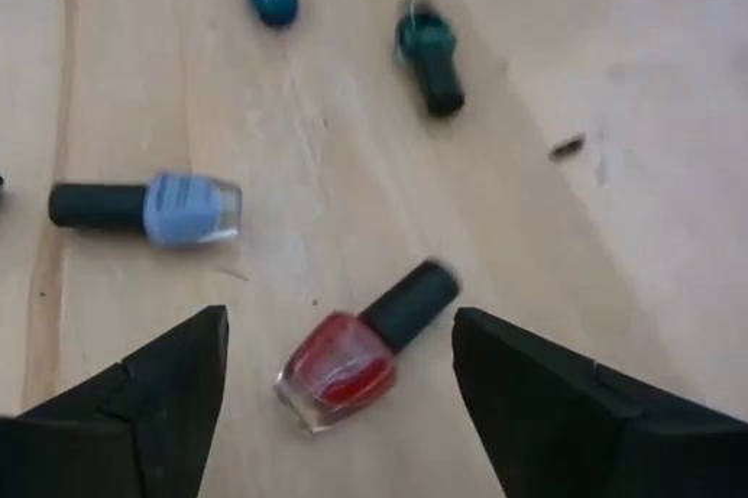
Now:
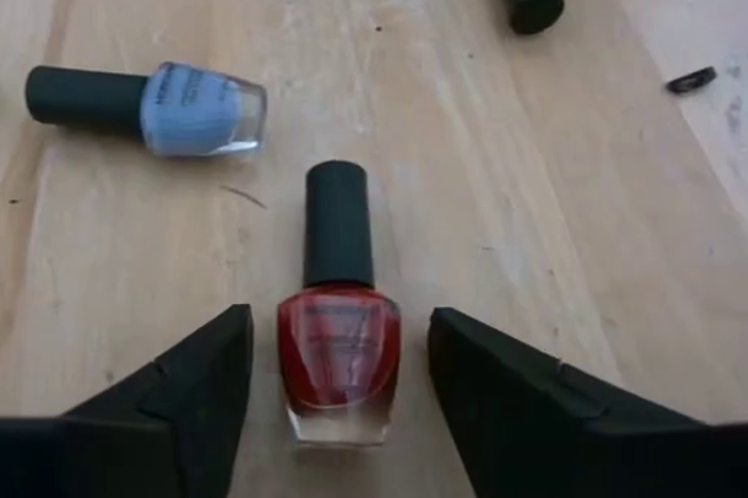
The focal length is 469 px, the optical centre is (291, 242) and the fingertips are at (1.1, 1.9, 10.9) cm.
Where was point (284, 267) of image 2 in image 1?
[268, 326]
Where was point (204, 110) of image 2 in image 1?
[194, 209]
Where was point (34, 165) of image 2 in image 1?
[56, 262]
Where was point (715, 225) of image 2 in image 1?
[595, 262]
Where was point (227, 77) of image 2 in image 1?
[209, 179]
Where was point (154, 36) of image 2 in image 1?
[143, 145]
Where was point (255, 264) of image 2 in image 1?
[245, 326]
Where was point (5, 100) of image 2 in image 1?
[27, 212]
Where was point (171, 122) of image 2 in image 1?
[169, 221]
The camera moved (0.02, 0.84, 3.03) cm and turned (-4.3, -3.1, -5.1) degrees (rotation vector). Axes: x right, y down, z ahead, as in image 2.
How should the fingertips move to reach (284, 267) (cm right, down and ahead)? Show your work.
Match in image 1: (268, 326)
Lens distortion: small
Corrected for the turn = (268, 326) rotated by (4.3, 3.1, 5.1) degrees = (288, 289)
Parallax in y = 289 − 267 = 22 px
Pixels from centre = 289 − 242 = 47 px
Depth = (focal length × move down − pixels from centre × move ahead) / parallax = (469 × 0.84 − 47 × 3.03) / 22 = (393.96 − 142.41) / 22 = 251.55 / 22 = 11.4 cm
Right of the camera = (x − centre x) × depth / focal length = (284 − 291) × 11.4 / 469 = -0.2 cm
Down from the camera = (y − centre y) × depth / focal length = (267 − 242) × 11.4 / 469 = 0.6 cm
From the fingertips = (right, down, depth) − fingertips = (-0.2, 0.6, 11.4) − (1.1, 1.9, 10.9) = (-1.3, -1.3, 0.5) cm
Between the fingers? maybe
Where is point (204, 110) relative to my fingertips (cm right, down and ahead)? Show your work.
Match in image 1: (194, 209)
Lens distortion: small
Corrected for the turn = (194, 209) rotated by (4.3, 3.1, 5.1) degrees = (224, 167)
Parallax in y = 167 − 110 = 57 px
Pixels from centre = 167 − 242 = -75 px
Depth = (focal length × move down − pixels from centre × move ahead) / parallax = (469 × 0.84 − (-75) × 3.03) / 57 = (393.96 − (-227.25)) / 57 = 621.21 / 57 = 10.9 cm
Right of the camera = (x − centre x) × depth / focal length = (204 − 291) × 10.9 / 469 = -2.0 cm
Down from the camera = (y − centre y) × depth / focal length = (110 − 242) × 10.9 / 469 = -3.1 cm
From the fingertips = (right, down, depth) − fingertips = (-2.0, -3.1, 10.9) − (1.1, 1.9, 10.9) = (-3.1, -5.0, 0.0) cm
Between the fingers? no
